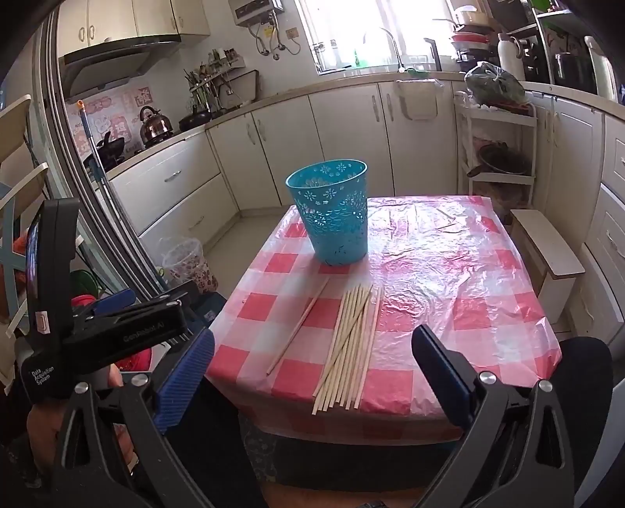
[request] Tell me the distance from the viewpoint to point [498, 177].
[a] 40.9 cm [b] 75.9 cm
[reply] [b]
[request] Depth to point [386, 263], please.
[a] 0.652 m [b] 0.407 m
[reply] [b]
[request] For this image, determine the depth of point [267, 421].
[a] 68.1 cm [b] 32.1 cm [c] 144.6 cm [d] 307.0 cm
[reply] [b]
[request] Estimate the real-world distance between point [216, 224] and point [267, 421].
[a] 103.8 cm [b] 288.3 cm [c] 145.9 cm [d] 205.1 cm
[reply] [c]
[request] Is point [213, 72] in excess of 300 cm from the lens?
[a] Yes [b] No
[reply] [b]
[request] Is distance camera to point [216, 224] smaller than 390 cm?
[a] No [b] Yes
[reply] [b]
